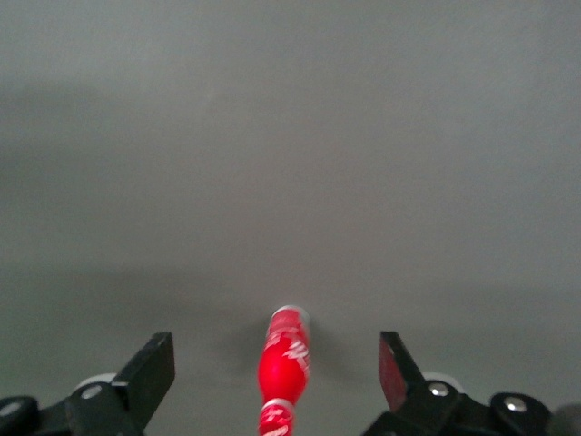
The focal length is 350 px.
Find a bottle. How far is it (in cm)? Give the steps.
Position in the image: (283, 367)
Edge pixels: (258, 371), (309, 371)
Span in the image = 309 - 258 = 51 px
True span ≈ 4.8 cm
Depth = focal length * true span / span in the image = 350 * 4.8 / 51 = 32.9 cm
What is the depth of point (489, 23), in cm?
38.2
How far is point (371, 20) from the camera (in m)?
0.38
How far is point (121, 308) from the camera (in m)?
0.45
